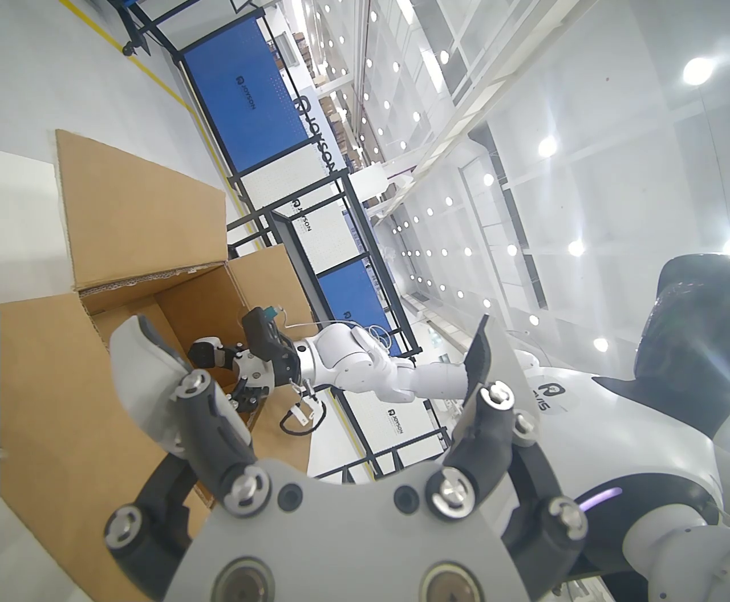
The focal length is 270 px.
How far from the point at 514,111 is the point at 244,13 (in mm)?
4018

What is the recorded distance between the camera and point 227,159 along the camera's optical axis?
9.921ft

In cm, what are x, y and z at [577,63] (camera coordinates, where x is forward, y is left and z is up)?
(319.8, -298.7, 316.9)

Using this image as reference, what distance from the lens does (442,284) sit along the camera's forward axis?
21.590 ft

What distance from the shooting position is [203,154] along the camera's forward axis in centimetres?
265.8

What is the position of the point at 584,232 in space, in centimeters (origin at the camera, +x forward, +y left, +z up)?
(397.4, -357.8, 112.0)

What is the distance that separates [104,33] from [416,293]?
6268mm

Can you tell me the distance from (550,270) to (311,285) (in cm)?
495.9

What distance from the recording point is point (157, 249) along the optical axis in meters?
0.303

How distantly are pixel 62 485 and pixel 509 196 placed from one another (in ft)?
19.343

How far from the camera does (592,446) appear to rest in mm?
314

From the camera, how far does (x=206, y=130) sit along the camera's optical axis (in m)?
2.917

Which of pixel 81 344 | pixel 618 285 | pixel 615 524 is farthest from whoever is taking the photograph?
pixel 618 285

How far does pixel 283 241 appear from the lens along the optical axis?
1.119m

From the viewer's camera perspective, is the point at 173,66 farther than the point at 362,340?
Yes

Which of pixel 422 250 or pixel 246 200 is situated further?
pixel 422 250

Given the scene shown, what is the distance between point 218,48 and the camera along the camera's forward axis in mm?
2761

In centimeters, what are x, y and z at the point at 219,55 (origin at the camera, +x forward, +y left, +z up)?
(277.5, 140.0, 272.3)

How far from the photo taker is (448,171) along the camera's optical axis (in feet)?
18.059

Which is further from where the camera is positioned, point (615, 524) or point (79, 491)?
point (615, 524)

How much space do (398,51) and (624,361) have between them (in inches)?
245.37

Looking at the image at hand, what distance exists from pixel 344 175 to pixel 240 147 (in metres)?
2.632

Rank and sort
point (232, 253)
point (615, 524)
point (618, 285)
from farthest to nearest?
1. point (618, 285)
2. point (232, 253)
3. point (615, 524)
